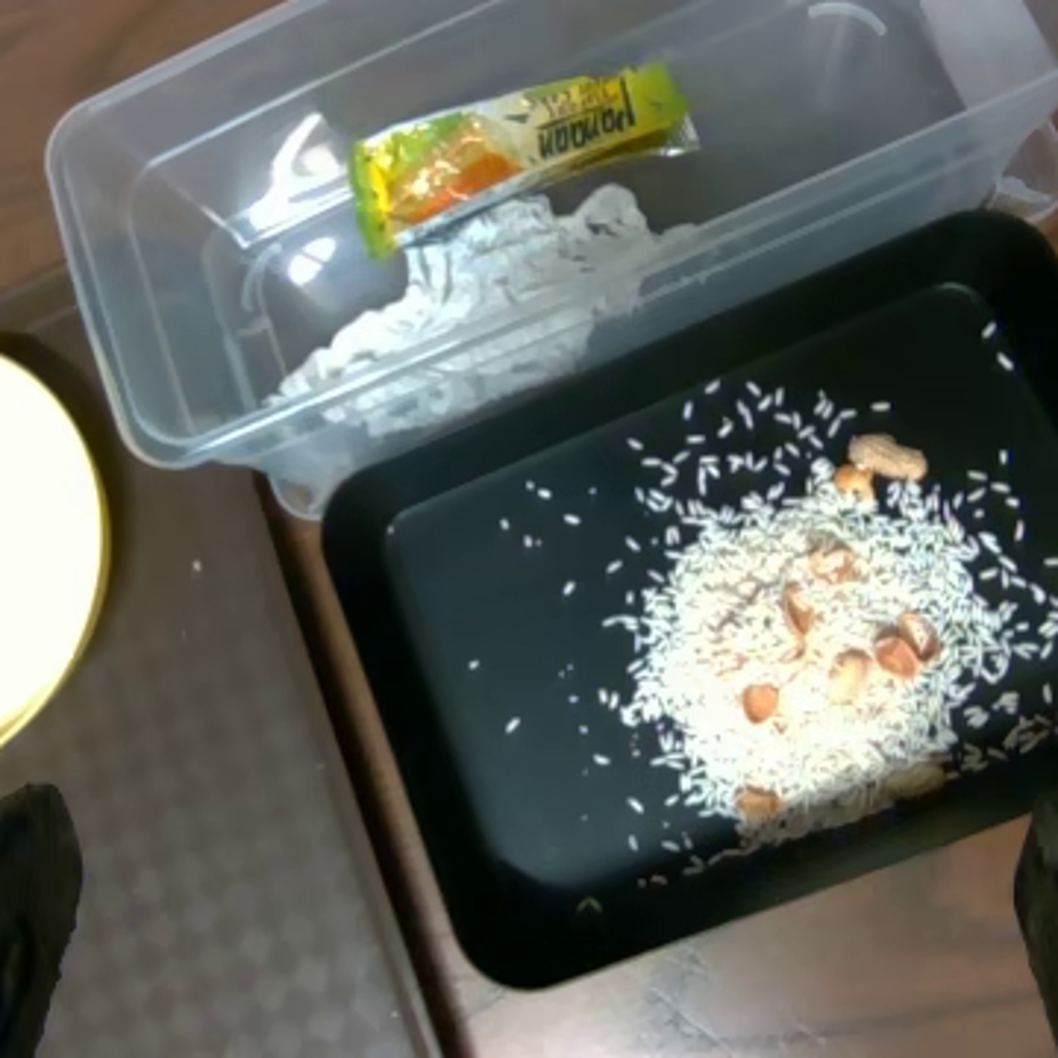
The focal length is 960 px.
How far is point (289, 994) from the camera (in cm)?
35.9
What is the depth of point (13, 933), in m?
0.088
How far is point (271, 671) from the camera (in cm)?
38.0
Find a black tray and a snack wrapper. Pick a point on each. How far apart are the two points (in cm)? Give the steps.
Black tray: pixel (900, 324), depth ≈ 35.9 cm
Snack wrapper: pixel (448, 163), depth ≈ 36.6 cm
Offset across the image ≈ 18.3 cm
Depth offset = 36.6 − 35.9 = 0.7 cm
Distance = √(offset across the image² + depth offset²) = √(18.3² + 0.7²) = 18.3 cm
